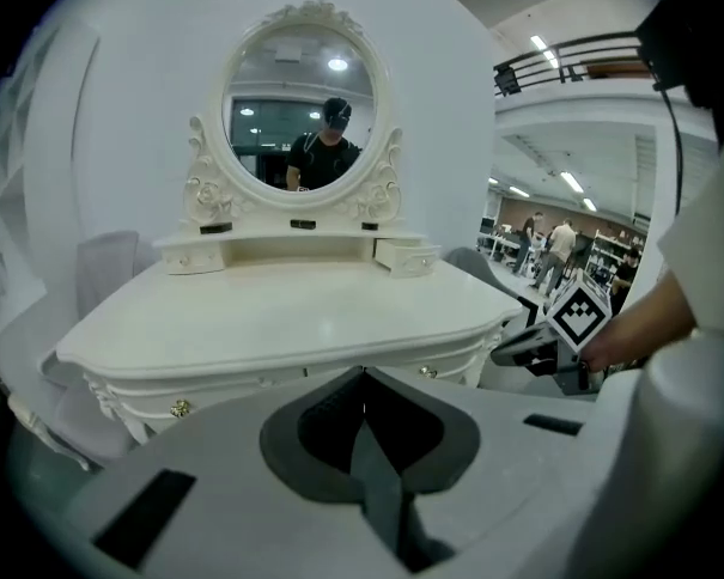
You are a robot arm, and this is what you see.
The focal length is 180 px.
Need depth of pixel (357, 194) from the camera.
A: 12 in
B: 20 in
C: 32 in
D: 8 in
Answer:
B: 20 in
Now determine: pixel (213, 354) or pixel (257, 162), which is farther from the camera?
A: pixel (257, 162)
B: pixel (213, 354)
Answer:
A: pixel (257, 162)
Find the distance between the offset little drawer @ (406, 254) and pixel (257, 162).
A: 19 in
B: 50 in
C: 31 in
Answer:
A: 19 in
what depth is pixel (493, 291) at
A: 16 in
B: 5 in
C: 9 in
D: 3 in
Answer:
A: 16 in
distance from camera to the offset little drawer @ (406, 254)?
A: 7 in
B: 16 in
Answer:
B: 16 in
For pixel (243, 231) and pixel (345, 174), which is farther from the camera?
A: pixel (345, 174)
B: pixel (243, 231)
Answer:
A: pixel (345, 174)
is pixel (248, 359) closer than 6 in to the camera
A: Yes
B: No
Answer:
B: No
